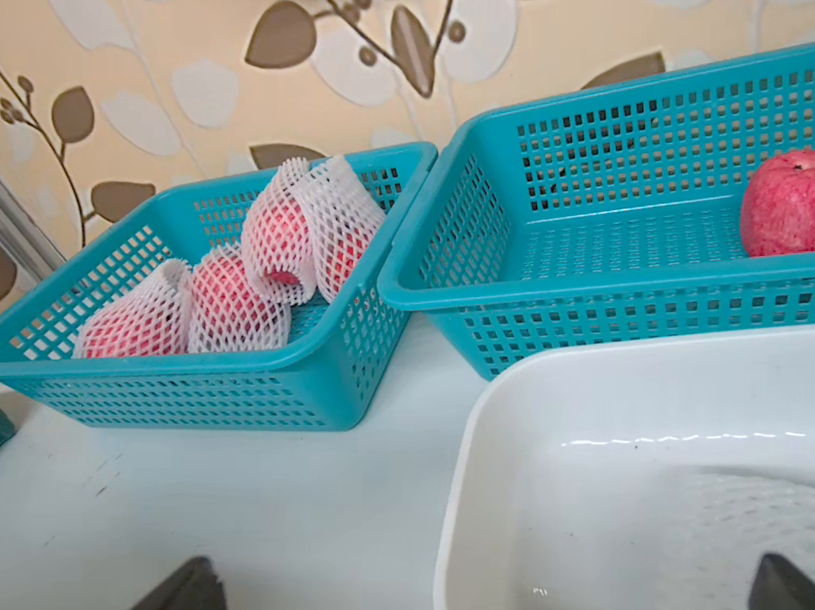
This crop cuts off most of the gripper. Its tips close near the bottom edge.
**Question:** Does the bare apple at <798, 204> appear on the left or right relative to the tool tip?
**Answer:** Right.

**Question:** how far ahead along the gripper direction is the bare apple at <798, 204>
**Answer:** ~10.2 in.

